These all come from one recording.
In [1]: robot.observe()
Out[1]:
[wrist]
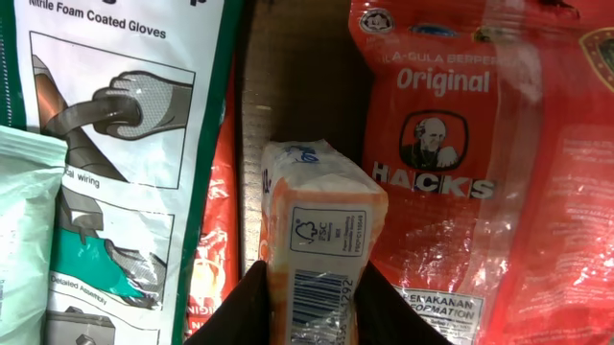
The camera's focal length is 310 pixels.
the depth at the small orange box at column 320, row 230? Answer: 6.7 cm
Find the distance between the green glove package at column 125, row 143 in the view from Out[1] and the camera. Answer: 9.6 cm
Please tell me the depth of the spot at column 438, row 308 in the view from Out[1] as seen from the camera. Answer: 9.7 cm
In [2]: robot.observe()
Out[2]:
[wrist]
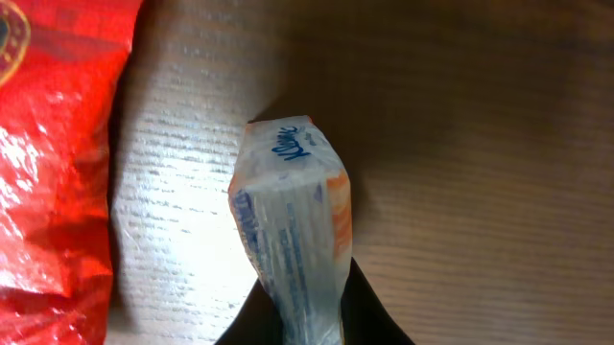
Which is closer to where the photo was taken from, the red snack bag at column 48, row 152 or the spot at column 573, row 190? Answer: the red snack bag at column 48, row 152
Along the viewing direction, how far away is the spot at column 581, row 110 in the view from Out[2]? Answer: 11.5 cm
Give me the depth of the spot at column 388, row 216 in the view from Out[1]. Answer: 9.3 cm
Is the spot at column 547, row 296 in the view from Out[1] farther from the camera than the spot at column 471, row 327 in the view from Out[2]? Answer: no
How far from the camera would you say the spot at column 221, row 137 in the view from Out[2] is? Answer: 10.9 cm
